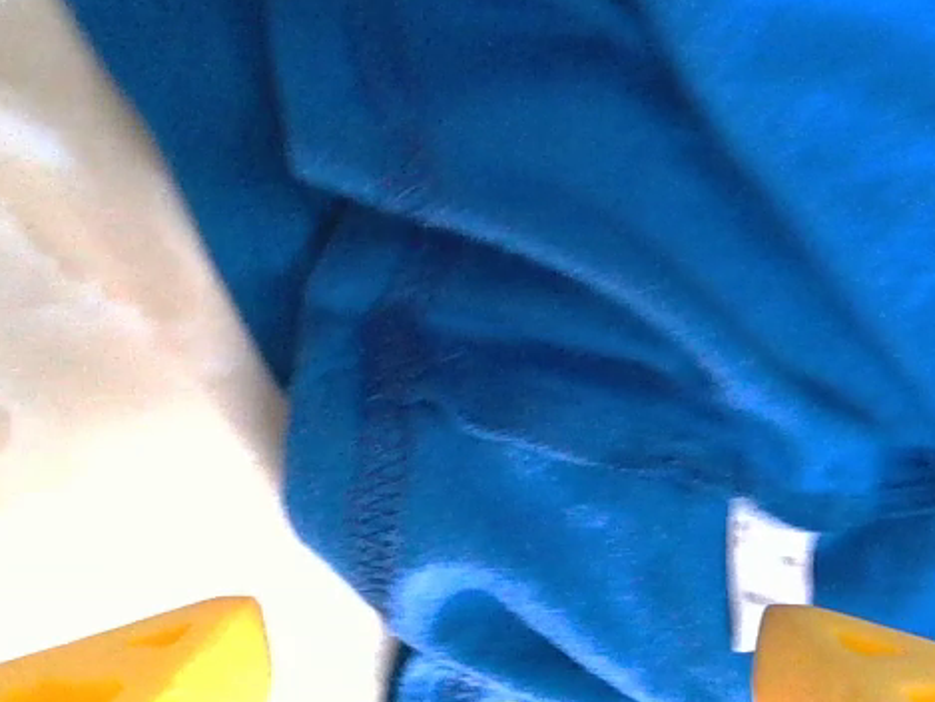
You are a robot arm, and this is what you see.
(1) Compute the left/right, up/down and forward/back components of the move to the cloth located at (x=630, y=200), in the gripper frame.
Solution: 1.9 centimeters right, 3.9 centimeters up, 5.7 centimeters forward
